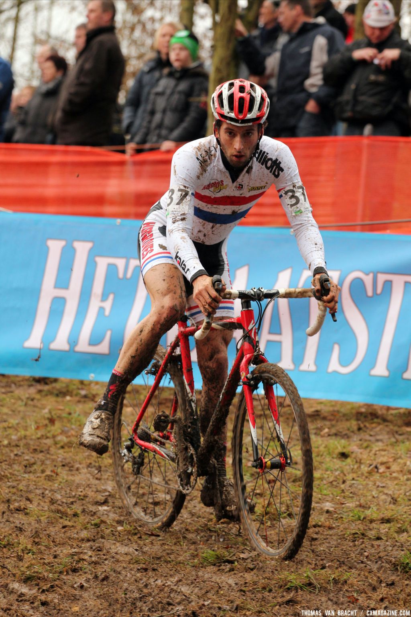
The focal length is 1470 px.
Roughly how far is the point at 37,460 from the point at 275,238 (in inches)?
154

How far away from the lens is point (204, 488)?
926cm

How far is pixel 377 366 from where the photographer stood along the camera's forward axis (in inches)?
529

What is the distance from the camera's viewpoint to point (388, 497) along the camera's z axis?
34.6ft

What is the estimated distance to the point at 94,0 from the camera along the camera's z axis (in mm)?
18437

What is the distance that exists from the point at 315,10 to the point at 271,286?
7.00 metres

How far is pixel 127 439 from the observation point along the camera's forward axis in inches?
402

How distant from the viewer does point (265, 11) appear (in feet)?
65.7

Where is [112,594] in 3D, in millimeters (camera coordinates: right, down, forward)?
(-475, 1456, 7465)

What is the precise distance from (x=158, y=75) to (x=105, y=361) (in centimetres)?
617

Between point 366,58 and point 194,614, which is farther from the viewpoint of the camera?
point 366,58

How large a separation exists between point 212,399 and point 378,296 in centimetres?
468

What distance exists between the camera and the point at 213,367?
30.7ft

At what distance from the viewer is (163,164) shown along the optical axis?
16.9 meters

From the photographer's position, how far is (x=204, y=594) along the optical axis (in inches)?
296

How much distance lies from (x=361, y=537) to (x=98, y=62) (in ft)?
34.2

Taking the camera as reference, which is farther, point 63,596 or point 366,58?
point 366,58

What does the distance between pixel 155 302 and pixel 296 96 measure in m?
8.99

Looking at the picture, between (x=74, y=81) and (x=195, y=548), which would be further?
(x=74, y=81)

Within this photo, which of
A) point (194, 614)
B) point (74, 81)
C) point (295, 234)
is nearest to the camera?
point (194, 614)

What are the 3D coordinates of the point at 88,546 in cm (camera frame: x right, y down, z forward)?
(-70, 142, 877)

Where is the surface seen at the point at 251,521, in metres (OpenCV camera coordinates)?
(0.27, 1.26, 8.66)

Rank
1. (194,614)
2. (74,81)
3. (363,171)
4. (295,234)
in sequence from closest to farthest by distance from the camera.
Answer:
(194,614) < (295,234) < (363,171) < (74,81)
